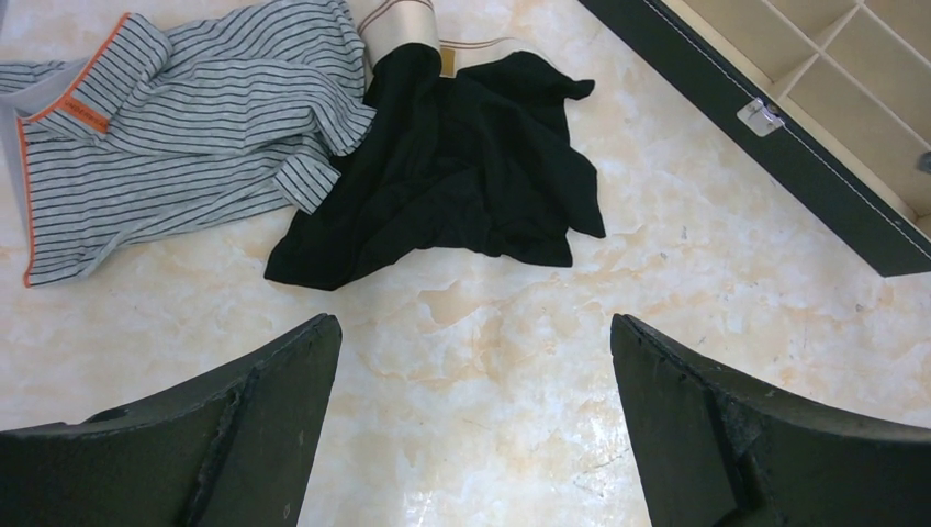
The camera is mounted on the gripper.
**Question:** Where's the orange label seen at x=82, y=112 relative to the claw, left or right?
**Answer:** Left.

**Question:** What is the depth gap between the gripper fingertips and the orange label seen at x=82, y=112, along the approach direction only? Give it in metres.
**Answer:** 0.18 metres.

